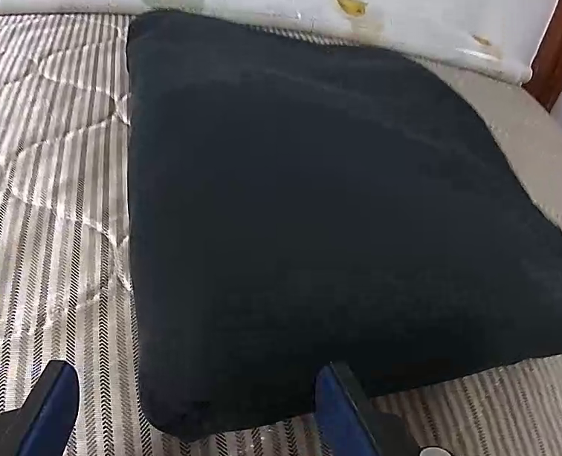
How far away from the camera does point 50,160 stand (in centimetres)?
26.7

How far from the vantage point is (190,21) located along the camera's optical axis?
0.348 meters

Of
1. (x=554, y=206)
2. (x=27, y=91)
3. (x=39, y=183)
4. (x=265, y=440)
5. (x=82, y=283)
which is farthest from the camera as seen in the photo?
(x=554, y=206)

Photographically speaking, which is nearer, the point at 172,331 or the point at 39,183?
the point at 172,331

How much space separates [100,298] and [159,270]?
55 millimetres

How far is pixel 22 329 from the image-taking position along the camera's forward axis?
184 millimetres

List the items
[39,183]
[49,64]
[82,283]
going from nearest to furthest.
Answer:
[82,283]
[39,183]
[49,64]

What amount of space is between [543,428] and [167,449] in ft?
0.692

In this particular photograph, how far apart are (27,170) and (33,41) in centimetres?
20.9

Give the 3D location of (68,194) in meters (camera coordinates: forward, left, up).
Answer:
(0.250, 0.126, 0.021)

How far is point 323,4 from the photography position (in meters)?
0.534

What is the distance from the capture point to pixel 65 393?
0.093m

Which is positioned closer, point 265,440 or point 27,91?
point 265,440

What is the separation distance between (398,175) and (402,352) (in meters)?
0.098

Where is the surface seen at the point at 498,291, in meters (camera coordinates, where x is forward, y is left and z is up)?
(0.198, -0.104, -0.028)

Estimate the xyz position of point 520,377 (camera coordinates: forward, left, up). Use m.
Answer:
(0.238, -0.148, -0.085)

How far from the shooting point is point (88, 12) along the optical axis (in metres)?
0.440

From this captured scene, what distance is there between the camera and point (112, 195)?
261mm

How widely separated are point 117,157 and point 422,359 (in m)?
0.222

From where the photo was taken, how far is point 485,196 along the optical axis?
24.8cm

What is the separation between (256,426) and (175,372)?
52 mm

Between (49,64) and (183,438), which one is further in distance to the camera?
(49,64)

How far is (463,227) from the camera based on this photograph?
0.218m
